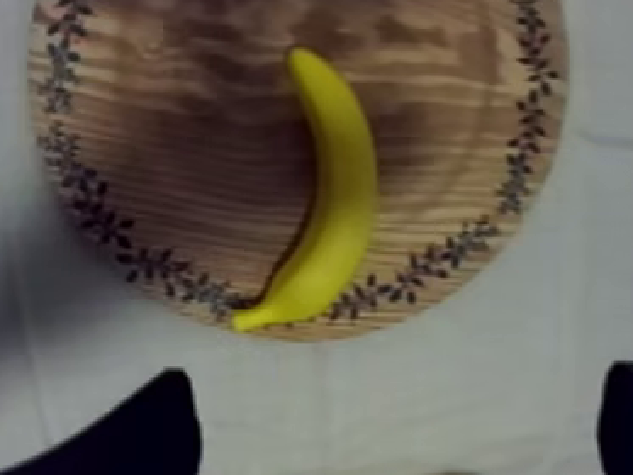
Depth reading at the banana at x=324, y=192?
33.3 centimeters
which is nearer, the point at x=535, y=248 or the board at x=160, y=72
the board at x=160, y=72
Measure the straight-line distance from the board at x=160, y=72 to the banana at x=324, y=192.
10.7 centimeters
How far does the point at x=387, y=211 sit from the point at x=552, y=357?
15.7 centimeters
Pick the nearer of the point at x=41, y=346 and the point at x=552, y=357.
the point at x=41, y=346
